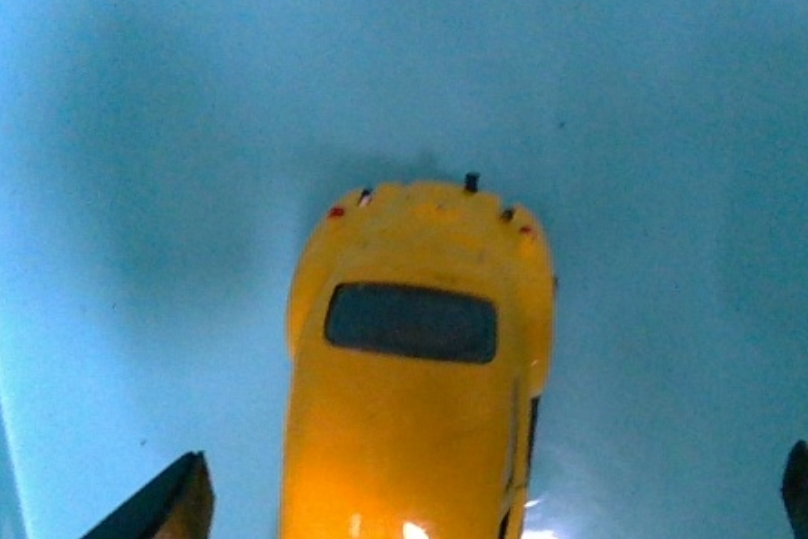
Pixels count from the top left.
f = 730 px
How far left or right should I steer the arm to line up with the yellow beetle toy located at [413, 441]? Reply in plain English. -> Around 10 mm to the left.
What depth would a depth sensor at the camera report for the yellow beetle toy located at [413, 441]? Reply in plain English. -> It's 97 mm away.
